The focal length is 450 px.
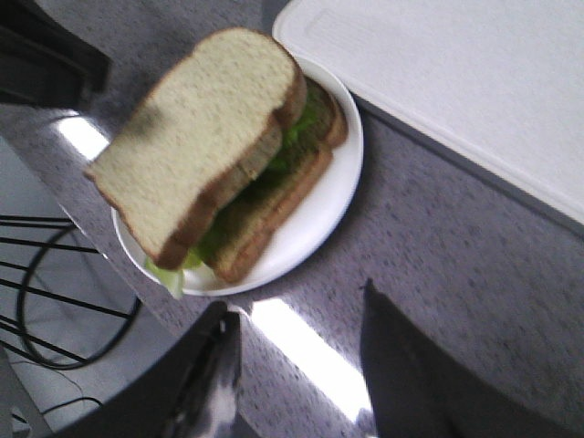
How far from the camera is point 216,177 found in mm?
239

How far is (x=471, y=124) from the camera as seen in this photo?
272 millimetres

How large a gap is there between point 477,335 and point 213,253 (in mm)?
157

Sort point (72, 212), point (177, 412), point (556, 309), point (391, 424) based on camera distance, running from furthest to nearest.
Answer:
point (72, 212) > point (556, 309) > point (391, 424) > point (177, 412)

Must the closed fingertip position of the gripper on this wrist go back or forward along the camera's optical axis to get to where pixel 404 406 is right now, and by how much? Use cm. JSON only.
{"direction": "back", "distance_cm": 3.7}

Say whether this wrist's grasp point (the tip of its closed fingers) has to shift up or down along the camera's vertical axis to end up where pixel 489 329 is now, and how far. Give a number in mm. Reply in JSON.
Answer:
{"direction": "down", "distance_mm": 32}

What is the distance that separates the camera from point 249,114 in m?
0.248

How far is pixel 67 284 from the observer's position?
1320 mm

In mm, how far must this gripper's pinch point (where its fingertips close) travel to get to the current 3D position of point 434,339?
153

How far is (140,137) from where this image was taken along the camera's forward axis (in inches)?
11.45

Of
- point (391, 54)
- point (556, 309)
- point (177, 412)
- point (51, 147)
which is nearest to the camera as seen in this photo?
point (177, 412)

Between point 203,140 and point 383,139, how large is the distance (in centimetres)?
11.8

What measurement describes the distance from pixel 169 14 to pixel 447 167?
287 mm

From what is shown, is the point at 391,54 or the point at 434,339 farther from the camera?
the point at 391,54

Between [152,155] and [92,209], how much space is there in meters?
0.115

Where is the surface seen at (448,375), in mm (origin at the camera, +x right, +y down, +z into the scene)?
(27, 28, 76)

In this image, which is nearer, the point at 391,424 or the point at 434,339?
the point at 391,424

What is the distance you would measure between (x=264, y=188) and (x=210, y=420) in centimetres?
20.3

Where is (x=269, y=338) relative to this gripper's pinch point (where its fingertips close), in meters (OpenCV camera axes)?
(-0.015, 0.047, 0.156)

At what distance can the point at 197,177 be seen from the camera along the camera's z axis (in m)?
0.246

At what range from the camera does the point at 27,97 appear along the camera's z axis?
0.236 m

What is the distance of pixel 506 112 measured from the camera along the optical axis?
0.268m

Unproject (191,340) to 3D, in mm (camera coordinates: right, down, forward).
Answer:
(-20, 27, 91)

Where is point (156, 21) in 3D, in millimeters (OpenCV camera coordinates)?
(-120, -169, 410)

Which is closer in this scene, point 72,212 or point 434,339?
point 434,339

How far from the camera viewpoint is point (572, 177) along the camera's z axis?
0.243m

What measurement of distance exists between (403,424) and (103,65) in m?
0.274
